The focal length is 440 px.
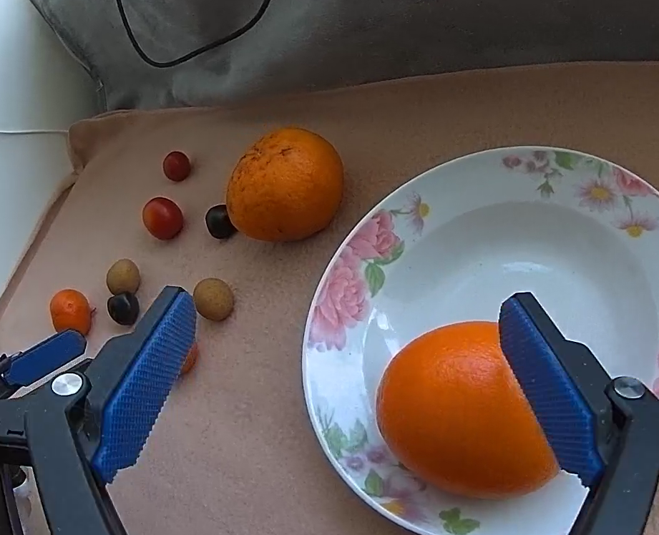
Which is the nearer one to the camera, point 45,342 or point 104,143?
point 45,342

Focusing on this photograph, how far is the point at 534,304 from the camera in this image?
0.335 feet

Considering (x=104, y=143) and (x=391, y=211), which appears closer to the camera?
(x=391, y=211)

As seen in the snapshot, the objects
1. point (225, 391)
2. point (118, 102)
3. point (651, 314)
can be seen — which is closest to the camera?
point (651, 314)

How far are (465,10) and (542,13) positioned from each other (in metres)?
0.047

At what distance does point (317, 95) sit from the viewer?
323mm

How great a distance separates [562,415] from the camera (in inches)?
2.98

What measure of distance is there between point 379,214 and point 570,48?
16.2 cm

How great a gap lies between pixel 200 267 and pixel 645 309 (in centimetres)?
27.1

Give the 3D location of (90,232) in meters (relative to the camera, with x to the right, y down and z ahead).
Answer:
(-0.237, -0.025, 0.394)

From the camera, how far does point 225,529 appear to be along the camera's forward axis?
19.7 cm

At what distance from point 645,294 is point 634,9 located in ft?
0.532

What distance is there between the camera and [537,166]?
0.643ft

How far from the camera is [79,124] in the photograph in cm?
43.4

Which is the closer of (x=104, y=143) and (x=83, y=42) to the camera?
(x=83, y=42)

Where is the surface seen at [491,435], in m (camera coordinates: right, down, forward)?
(0.048, 0.053, 0.121)

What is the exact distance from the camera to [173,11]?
28.6 cm

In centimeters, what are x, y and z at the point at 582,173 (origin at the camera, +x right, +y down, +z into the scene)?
(12.1, -4.0, 18.2)

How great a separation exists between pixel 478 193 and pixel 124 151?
39.2cm

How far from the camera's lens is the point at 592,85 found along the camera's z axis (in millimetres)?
219

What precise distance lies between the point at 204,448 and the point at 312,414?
0.087m

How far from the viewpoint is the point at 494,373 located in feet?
0.419

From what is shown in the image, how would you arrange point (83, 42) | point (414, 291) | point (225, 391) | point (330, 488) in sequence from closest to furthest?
1. point (330, 488)
2. point (414, 291)
3. point (225, 391)
4. point (83, 42)
